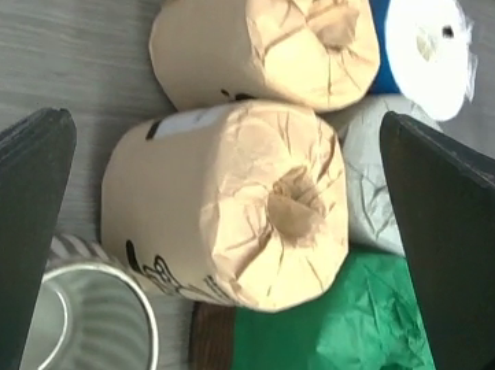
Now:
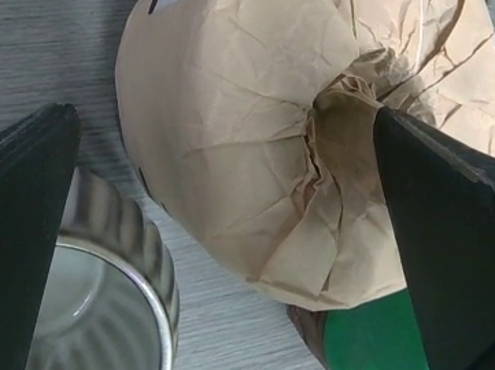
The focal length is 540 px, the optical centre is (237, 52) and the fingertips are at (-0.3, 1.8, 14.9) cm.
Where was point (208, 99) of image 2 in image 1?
[221, 178]
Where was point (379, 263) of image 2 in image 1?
[298, 282]
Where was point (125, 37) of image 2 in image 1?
[115, 156]
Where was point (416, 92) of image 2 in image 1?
[316, 193]
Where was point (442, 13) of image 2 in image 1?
[324, 153]
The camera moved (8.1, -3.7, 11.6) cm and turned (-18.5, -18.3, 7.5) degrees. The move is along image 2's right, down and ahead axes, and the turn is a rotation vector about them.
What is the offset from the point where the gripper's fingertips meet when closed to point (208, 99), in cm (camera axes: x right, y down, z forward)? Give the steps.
In image 1: (221, 178)
Lens distortion: small
Without the rotation = (221, 178) rotated by (18.5, 18.3, -7.5) degrees = (403, -9)
Parallax in x = 403 - 208 = 195 px
Pixels from centre = 403 - 237 = 166 px
Depth = (focal length · move right - pixels from centre · move ahead) / parallax = (540 · 8.1 - 166 · 11.6) / 195 = (4374 - 1925.6) / 195 = 2448.4 / 195 = 12.6 cm
Right of the camera = (x - centre x) · depth / focal length = (208 - 237) · 12.6 / 540 = -0.7 cm
Down from the camera = (y - centre y) · depth / focal length = (99 - 52) · 12.6 / 540 = 1.1 cm
Offset = (right, down, depth) - fingertips = (-0.7, 1.1, 12.6) - (-0.3, 1.8, 14.9) = (-0.4, -0.7, -2.3) cm
Between the fingers? no
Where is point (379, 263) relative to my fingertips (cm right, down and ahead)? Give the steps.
In image 1: (298, 282)
Lens distortion: small
Without the rotation = (298, 282) rotated by (18.5, 18.3, -7.5) degrees = (494, 85)
Parallax in y = 85 - 263 = -178 px
Pixels from centre = 85 - 52 = 33 px
Depth = (focal length · move down - pixels from centre · move ahead) / parallax = (540 · (-3.7) - 33 · 11.6) / (-178) = (-1998 - 382.8) / (-178) = -2380.8 / (-178) = 13.4 cm
Right of the camera = (x - centre x) · depth / focal length = (379 - 237) · 13.4 / 540 = 3.5 cm
Down from the camera = (y - centre y) · depth / focal length = (263 - 52) · 13.4 / 540 = 5.2 cm
Offset = (right, down, depth) - fingertips = (3.5, 5.2, 13.4) - (-0.3, 1.8, 14.9) = (3.8, 3.4, -1.5) cm
Between the fingers? maybe
